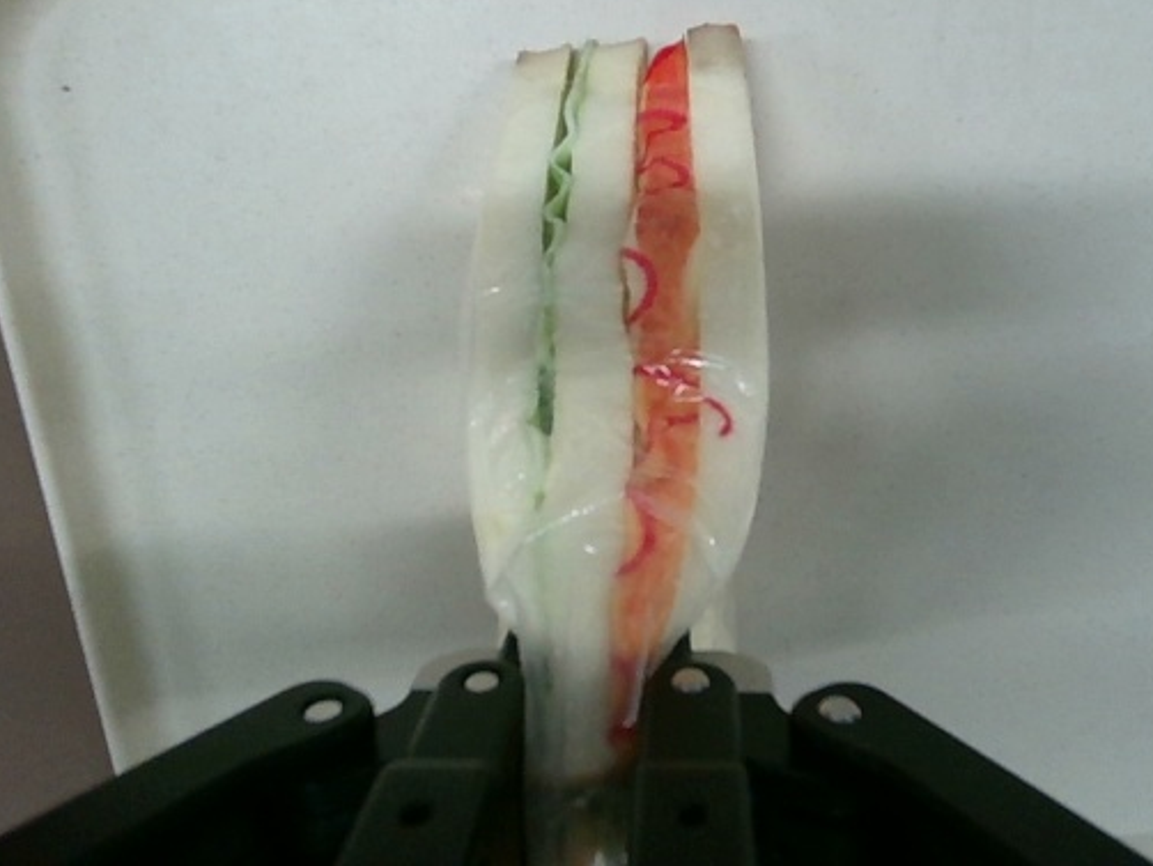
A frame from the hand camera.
The camera depth at the sandwich is 134 mm.
The true width of the sandwich is 47 mm.
